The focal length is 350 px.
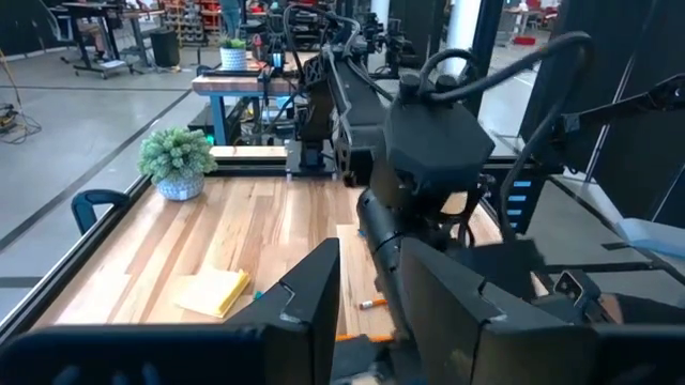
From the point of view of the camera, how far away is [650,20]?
2129 millimetres

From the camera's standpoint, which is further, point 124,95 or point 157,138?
point 124,95

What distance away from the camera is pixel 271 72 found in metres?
1.747

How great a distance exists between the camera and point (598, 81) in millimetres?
2438

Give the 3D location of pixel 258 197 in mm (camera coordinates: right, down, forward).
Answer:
(-185, 4, 746)

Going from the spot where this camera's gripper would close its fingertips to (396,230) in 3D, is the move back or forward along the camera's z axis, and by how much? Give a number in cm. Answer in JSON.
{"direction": "forward", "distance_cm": 13.9}

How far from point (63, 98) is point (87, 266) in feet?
14.855

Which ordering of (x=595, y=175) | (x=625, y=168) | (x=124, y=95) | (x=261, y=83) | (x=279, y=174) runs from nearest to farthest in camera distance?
(x=279, y=174) → (x=261, y=83) → (x=625, y=168) → (x=595, y=175) → (x=124, y=95)

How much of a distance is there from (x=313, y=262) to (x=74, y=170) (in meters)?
3.179

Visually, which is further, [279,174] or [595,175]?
[595,175]

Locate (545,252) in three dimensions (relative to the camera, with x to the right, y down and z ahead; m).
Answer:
(1.168, 0.335, 2.004)

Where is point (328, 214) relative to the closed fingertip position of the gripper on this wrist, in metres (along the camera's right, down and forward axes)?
(-0.044, 0.019, 0.589)

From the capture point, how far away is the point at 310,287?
71mm

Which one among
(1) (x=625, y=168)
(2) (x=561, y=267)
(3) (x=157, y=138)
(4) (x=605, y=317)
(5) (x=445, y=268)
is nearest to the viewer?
(5) (x=445, y=268)

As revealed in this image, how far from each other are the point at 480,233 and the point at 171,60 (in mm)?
5533

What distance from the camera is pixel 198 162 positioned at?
26.96 inches

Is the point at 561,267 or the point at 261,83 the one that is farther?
the point at 561,267

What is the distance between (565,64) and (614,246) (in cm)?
136.4

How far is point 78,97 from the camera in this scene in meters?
3.972

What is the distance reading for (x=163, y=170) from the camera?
25.81 inches

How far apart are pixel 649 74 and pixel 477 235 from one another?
7.660 ft

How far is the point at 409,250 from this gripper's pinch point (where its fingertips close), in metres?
0.015

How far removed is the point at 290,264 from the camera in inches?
22.37

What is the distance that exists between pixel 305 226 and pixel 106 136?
10.690 feet

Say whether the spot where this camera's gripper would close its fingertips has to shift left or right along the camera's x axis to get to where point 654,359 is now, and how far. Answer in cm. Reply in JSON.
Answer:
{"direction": "right", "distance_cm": 2.3}

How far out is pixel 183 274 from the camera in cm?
53.9

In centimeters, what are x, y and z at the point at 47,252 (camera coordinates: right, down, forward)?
(-155.6, 30.1, 179.6)
